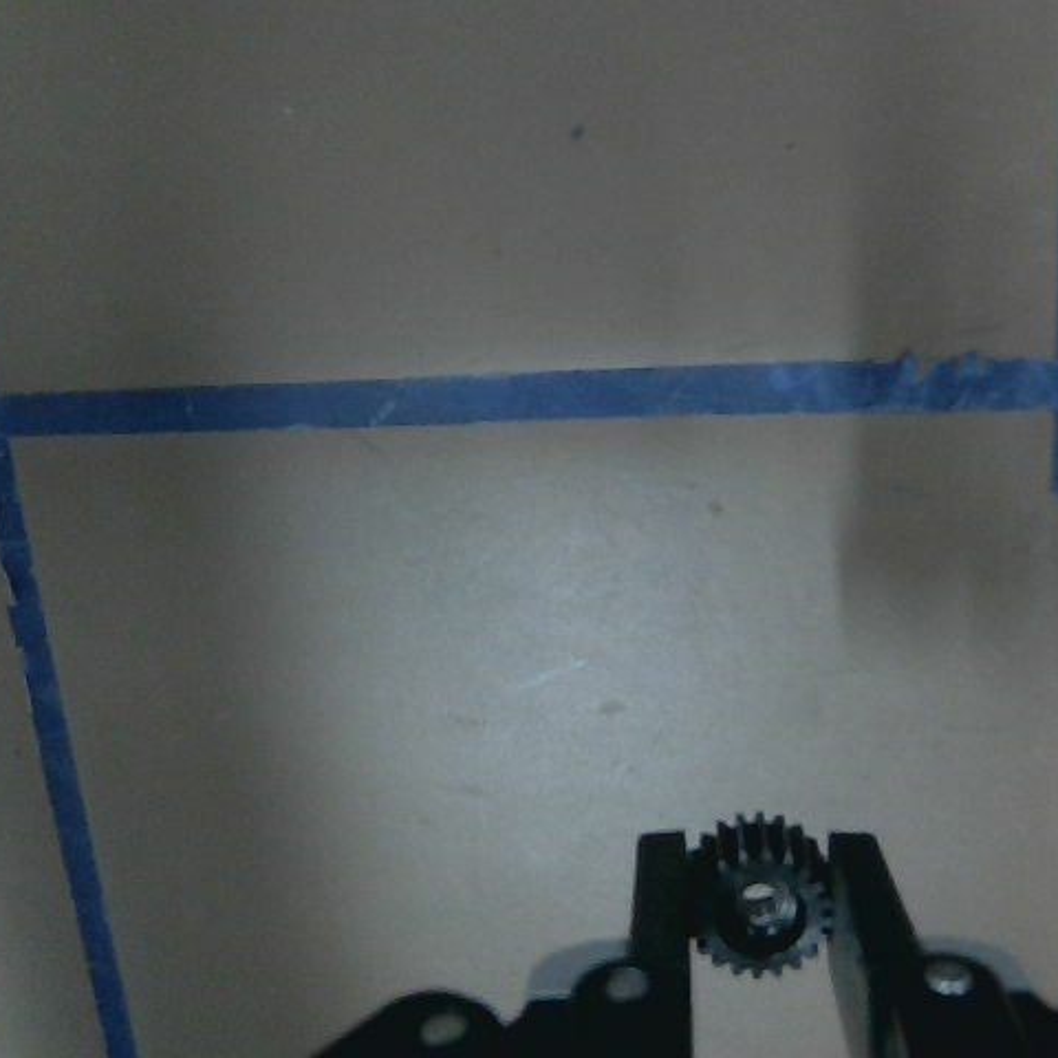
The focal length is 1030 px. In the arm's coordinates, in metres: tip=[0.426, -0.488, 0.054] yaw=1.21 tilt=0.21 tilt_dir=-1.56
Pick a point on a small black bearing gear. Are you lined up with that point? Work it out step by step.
Small black bearing gear: at (761, 904)
Spot straight below the gripper: (756, 898)
Offset right in the picture ≈ 0.001 m
Offset up in the picture ≈ 0.003 m
Picture right, in the arm's axes = (cos(yaw), sin(yaw)) = (cos(1.21), sin(1.21)) = (0.353, 0.936)
Picture up, in the arm's axes = (-sin(yaw), cos(yaw)) = (-0.936, 0.353)
Move = offset right * picture right + offset up * picture up = 0.001 * (0.353, 0.936) + 0.003 * (-0.936, 0.353) = (-0.002, 0.002) m
Target = tip + move = (0.426, -0.488) + (-0.002, 0.002) = (0.424, -0.486) m
Length of the move = sqrt((-0.002)^2 + 0.002^2) = 0.003 m
Lined up (within 0.02 m)? 0.003 < 0.02, so yes
